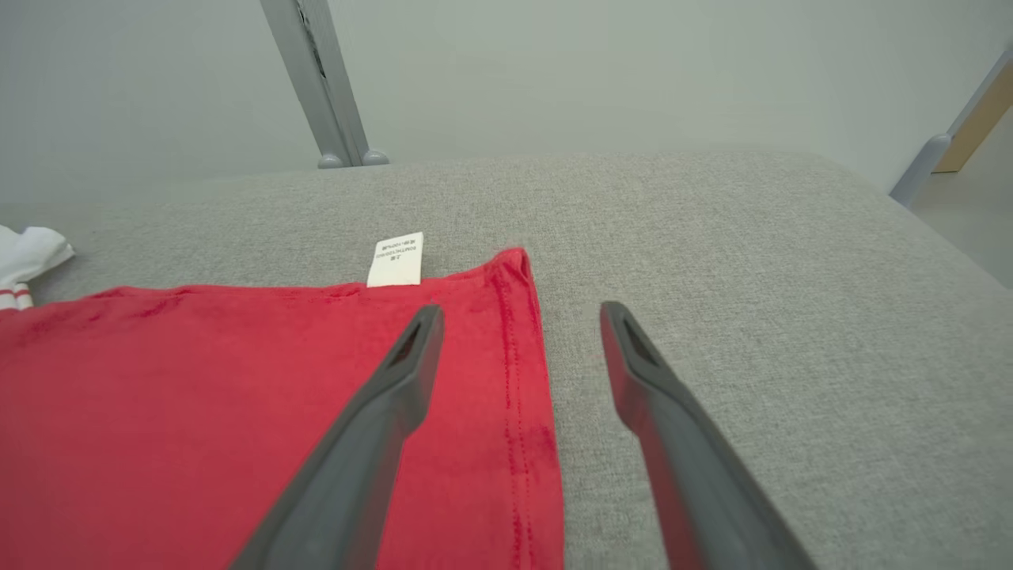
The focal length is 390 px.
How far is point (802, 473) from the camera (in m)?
0.14
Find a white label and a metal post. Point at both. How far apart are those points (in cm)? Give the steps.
White label: pixel (396, 256), depth ≈ 20.1 cm
Metal post: pixel (316, 80), depth ≈ 51.5 cm
Gap across the image ≈ 32.5 cm
Depth gap = 51.5 - 20.1 = 31.4 cm
Straight-line distance = sqrt(gap across the image^2 + depth gap^2) = sqrt(32.5^2 + 31.4^2) = 45.2 cm
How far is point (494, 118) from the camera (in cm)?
56.6
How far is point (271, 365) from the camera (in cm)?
17.1
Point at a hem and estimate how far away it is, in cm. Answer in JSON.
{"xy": [519, 412], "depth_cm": 15.3}
